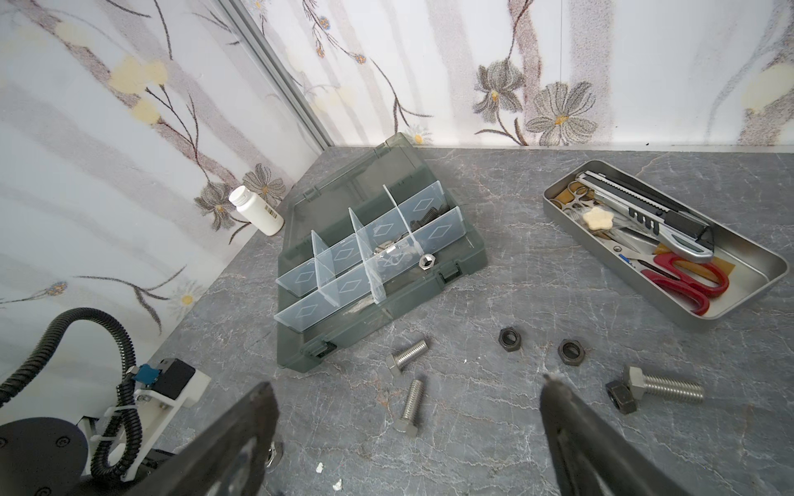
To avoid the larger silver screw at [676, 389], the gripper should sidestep left.
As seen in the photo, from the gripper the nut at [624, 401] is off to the right.
